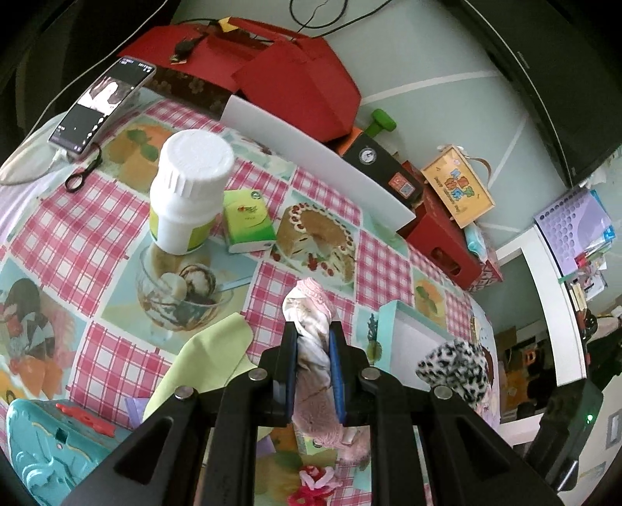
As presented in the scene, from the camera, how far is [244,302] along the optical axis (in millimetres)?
212

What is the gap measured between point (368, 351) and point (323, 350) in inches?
7.06

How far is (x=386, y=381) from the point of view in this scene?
7.1 centimetres

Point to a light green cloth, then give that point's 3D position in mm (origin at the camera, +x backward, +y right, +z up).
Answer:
(210, 362), at (-168, -79, -75)

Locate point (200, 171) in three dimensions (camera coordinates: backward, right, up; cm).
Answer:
(-12.2, -6.4, 5.6)

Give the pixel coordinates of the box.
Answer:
(393, 323)

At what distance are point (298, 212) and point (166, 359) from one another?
0.227 meters

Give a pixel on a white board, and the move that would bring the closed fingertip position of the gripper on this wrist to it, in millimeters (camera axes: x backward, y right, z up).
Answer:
(319, 156), offset (-238, 16, 221)

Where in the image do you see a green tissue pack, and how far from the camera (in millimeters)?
[249,220], 225 millimeters

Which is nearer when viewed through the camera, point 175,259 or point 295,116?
point 175,259

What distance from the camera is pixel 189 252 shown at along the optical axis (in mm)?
191

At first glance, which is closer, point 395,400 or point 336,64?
point 395,400

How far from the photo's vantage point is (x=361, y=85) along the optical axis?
49.0 cm

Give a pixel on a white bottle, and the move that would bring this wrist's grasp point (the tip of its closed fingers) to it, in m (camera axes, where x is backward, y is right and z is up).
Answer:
(191,191), offset (0.005, -0.071, 0.081)

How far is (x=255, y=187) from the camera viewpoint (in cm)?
27.6

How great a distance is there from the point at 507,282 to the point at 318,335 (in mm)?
1379

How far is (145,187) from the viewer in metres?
0.195

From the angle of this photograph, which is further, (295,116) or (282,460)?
(295,116)

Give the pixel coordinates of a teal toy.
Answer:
[47,452]

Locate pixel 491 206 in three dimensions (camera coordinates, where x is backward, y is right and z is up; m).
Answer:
(-0.485, 0.485, 0.164)

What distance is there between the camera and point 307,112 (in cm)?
32.2

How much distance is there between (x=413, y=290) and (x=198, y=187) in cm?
35.8

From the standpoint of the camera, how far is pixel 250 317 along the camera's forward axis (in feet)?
0.684
